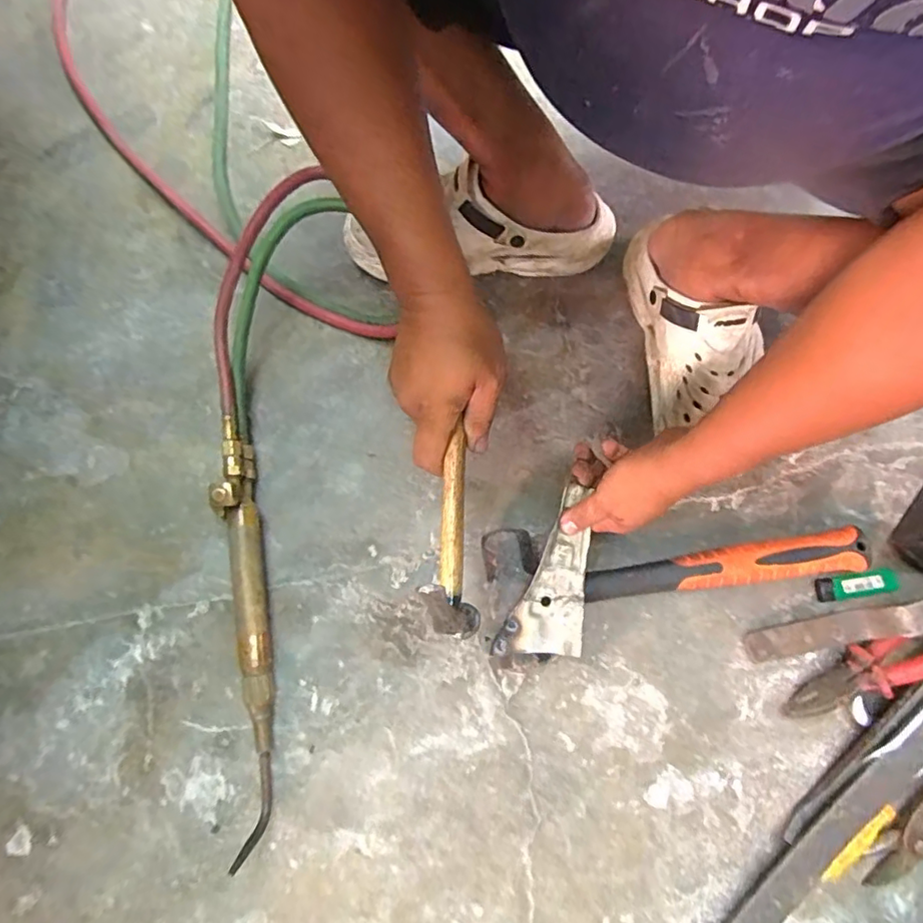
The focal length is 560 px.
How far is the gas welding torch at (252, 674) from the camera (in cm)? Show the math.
Edge pixels: (232, 416), (252, 850)
Actual size ≈ 41.4 cm
Apparent size = √((252 - 232)² + (850 - 416)²) = 434 px
Distance = focal length · actual size / apparent size = 560 · 41.4 / 434 = 53.4 cm
